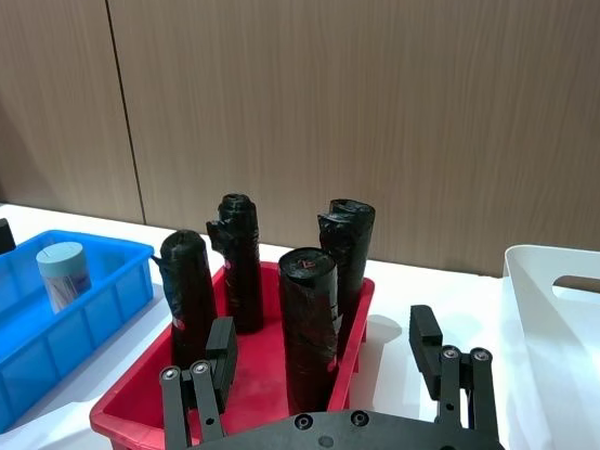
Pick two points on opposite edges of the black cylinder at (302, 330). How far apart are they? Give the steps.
True size ~ 4.3 cm
Endpoints: (283, 331), (337, 329)
Size in pixels = sqrt((337 - 283)**2 + (331 - 329)**2) = 54 px
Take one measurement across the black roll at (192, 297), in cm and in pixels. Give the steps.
True size ~ 3.8 cm
Endpoints: (167, 302), (212, 294)
Size in pixels = sqrt((212 - 167)**2 + (302 - 294)**2) = 46 px
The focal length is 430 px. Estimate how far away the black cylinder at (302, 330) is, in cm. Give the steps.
Distance from the camera = focal length * true size / size in pixels = 430 * 4.3 / 54 = 34.2 cm
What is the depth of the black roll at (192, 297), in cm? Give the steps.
Distance from the camera = focal length * true size / size in pixels = 430 * 3.8 / 46 = 35.5 cm
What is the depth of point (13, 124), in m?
0.771
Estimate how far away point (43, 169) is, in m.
0.790
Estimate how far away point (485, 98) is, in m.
0.521
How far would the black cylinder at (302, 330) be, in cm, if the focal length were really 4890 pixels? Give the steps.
Distance from the camera = focal length * true size / size in pixels = 4890 * 4.3 / 54 = 389.4 cm
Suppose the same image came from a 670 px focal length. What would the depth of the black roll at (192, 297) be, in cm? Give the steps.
Distance from the camera = focal length * true size / size in pixels = 670 * 3.8 / 46 = 55.3 cm
